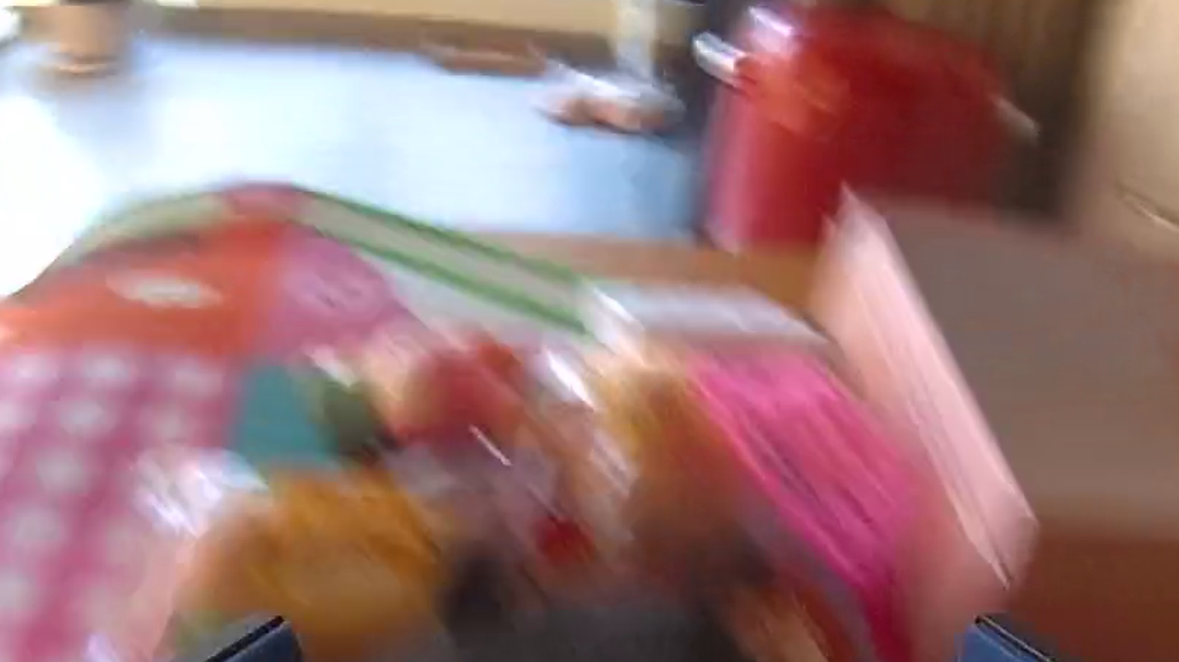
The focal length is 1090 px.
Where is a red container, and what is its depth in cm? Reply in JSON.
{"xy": [831, 99], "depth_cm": 92.5}
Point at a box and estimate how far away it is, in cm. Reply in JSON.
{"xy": [1169, 375], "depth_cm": 44.0}
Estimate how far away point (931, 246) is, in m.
0.413
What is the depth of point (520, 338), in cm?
42.0
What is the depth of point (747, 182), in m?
0.995
